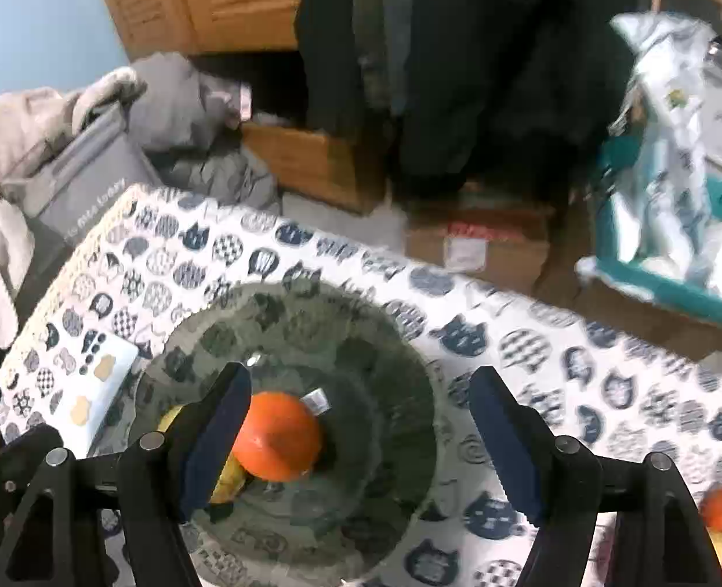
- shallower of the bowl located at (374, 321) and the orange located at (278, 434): the orange
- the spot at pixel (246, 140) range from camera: 81.1 cm
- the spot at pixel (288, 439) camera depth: 22.0 cm
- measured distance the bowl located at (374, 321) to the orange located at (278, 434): 12.5 cm
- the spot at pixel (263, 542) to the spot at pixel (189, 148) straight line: 72.4 cm
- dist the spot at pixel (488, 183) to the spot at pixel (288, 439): 69.1 cm
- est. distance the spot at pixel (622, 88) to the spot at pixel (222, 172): 79.1 cm
